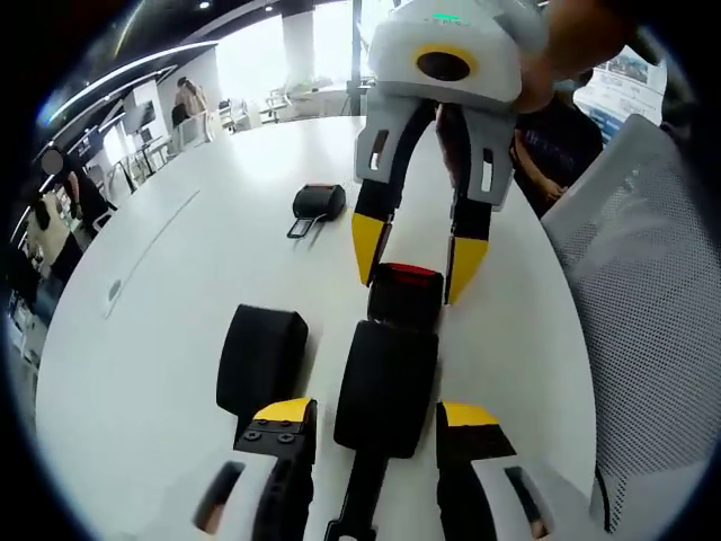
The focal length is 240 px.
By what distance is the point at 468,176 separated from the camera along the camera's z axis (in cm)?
12.1

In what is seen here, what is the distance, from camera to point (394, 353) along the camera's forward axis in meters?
0.122

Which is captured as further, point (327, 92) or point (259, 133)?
point (327, 92)

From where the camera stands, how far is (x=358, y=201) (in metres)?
0.140

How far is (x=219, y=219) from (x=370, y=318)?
0.254m

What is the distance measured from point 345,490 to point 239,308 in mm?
135

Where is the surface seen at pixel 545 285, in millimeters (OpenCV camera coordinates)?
(173, -1, 189)

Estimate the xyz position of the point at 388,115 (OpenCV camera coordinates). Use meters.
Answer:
(0.011, -0.103, 0.117)

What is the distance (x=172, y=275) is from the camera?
207 millimetres

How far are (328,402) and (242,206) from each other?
271 mm

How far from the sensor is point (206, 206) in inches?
11.43

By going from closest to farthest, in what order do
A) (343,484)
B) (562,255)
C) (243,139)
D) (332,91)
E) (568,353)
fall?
(343,484) → (568,353) → (562,255) → (243,139) → (332,91)

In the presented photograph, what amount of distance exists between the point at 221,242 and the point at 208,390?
16.9 cm

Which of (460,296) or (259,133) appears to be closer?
(460,296)

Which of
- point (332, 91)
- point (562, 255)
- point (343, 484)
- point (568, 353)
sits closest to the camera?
point (343, 484)

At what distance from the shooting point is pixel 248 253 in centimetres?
22.0

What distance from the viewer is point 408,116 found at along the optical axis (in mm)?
114

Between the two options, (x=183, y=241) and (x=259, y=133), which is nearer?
(x=183, y=241)

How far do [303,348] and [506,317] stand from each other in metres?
0.158

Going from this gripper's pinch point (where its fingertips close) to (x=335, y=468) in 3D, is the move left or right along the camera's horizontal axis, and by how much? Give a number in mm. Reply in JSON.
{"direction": "left", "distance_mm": 25}

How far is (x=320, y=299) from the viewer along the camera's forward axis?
18.5 cm

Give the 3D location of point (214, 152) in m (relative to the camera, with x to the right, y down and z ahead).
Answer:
(-0.434, -0.373, 0.480)

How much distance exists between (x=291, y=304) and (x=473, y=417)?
0.152 meters

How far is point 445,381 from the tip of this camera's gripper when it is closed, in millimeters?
55

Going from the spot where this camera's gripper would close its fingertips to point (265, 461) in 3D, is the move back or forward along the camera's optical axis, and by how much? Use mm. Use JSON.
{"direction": "back", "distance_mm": 60}

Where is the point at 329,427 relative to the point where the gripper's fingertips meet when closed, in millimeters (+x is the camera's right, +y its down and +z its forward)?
(-29, 29, 12)

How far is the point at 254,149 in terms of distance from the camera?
435mm
